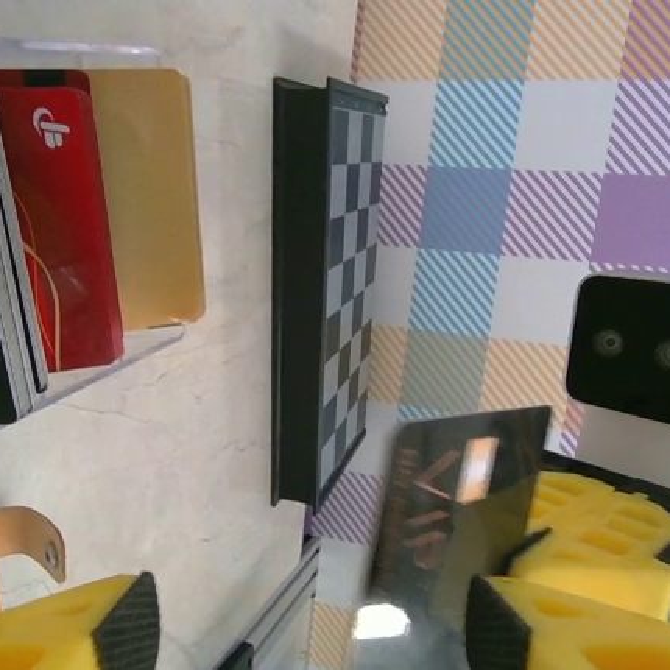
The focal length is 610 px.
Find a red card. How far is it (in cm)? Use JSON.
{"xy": [47, 123], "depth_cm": 17.1}
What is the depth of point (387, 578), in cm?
9.7
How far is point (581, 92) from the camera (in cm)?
60.2
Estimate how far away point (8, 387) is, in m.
0.167
